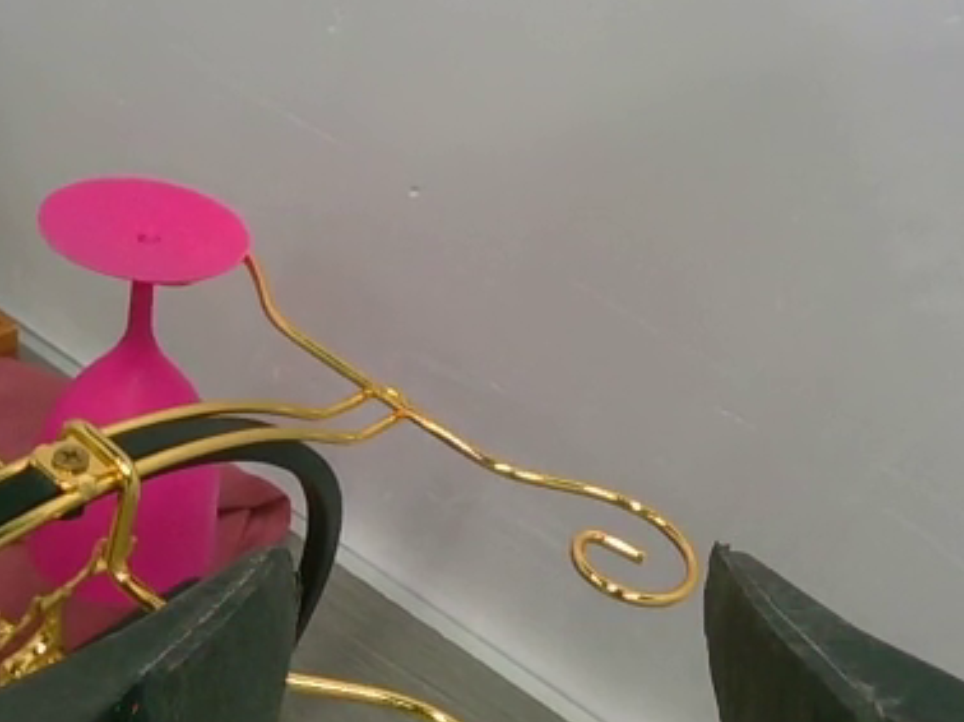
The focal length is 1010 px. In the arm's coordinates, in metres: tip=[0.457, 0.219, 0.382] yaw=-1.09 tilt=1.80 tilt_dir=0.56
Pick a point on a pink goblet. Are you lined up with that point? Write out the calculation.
Pink goblet: at (149, 233)
Where the gripper would land if lowered straight down: below the picture
Gap right in the picture ~ -0.106 m
Gap up in the picture ~ 0.237 m
Picture right, in the arm's axes = (cos(yaw), sin(yaw)) = (cos(-1.09), sin(-1.09)) = (0.462, -0.887)
Picture up, in the arm's axes = (-sin(yaw), cos(yaw)) = (0.887, 0.462)
Move = gap right * picture right + gap up * picture up = -0.106 * (0.462, -0.887) + 0.237 * (0.887, 0.462) = (0.161, 0.204) m
Goal = tip + move = (0.457, 0.219) + (0.161, 0.204) = (0.618, 0.423) m
Length of the move = sqrt(0.161**2 + 0.204**2) = 0.260 m
Lined up (within 0.02 m)? 0.260 >= 0.02, so no
